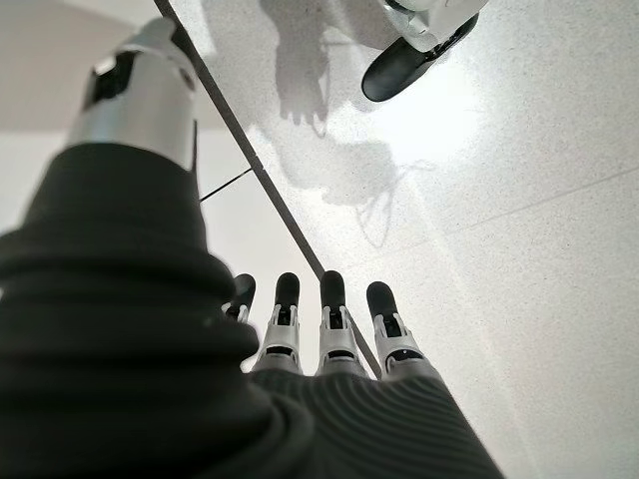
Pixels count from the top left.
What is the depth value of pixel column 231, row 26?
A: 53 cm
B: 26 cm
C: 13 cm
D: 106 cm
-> A
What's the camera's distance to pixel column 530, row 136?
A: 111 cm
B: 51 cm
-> B
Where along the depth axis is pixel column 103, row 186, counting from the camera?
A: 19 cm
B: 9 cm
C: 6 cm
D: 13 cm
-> C
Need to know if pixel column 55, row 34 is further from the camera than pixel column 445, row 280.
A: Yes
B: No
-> B
